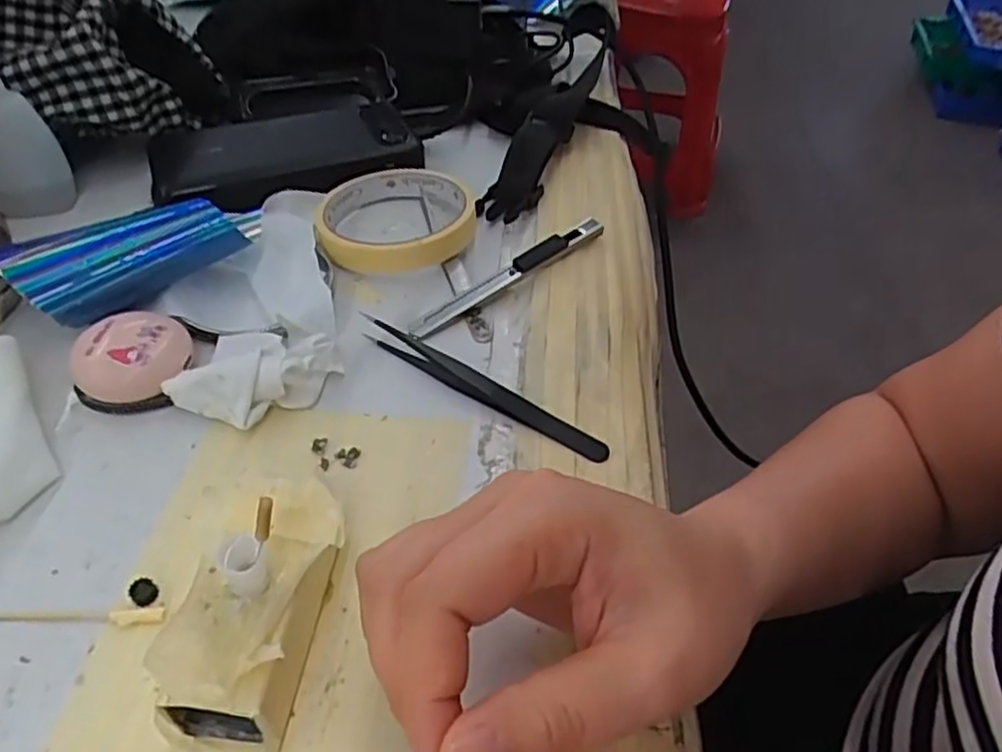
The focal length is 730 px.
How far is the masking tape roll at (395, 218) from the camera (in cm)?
40.5
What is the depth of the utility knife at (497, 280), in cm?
38.1
